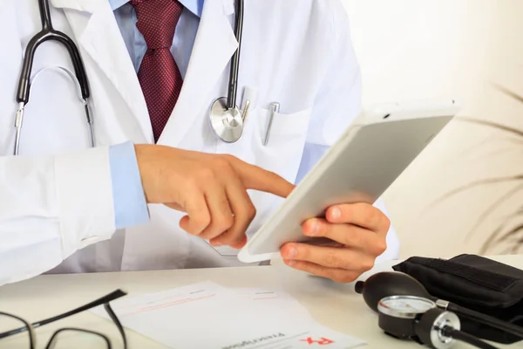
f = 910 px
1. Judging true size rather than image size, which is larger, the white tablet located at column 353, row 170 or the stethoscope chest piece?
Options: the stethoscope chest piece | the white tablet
the white tablet
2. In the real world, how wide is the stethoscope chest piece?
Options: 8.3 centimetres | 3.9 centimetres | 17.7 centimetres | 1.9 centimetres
3.9 centimetres
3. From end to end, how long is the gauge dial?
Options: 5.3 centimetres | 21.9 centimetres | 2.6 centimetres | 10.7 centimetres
5.3 centimetres
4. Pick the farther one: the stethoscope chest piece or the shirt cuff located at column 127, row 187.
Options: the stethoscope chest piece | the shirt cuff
the stethoscope chest piece
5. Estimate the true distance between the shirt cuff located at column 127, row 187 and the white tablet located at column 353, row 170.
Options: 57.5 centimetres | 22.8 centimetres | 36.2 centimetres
22.8 centimetres
